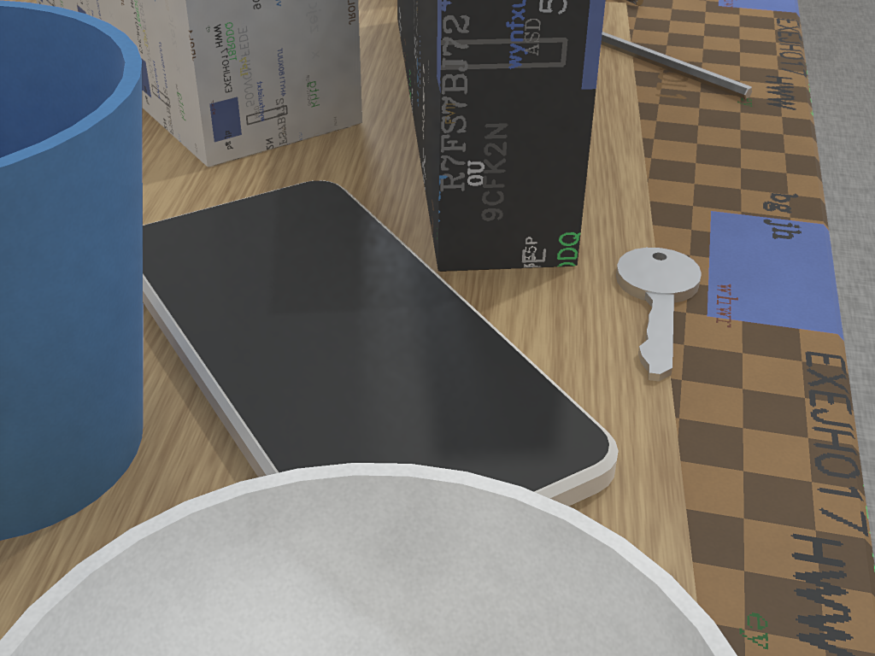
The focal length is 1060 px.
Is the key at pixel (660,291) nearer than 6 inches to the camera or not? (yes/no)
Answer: No.
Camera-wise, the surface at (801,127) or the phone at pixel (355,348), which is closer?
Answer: The phone at pixel (355,348).
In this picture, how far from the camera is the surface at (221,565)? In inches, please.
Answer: 6.9 inches.
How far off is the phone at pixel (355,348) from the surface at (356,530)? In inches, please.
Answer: 3.0 inches.
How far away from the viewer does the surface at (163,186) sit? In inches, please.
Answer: 12.9 inches.
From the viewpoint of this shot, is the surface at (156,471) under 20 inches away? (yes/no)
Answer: Yes.
